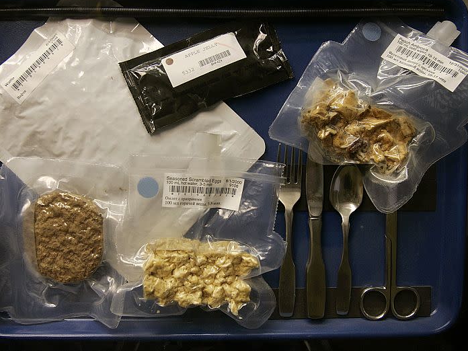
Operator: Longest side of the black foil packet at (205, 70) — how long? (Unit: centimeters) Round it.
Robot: 15 centimeters
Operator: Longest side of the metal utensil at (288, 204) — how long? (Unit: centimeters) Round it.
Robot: 16 centimeters
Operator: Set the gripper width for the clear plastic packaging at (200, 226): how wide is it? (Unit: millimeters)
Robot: 152 millimeters
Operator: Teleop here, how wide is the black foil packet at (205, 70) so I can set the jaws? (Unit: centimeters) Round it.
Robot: 7 centimeters
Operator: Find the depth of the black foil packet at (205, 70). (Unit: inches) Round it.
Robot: 23 inches
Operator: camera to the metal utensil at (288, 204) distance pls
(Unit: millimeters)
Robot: 586 millimeters
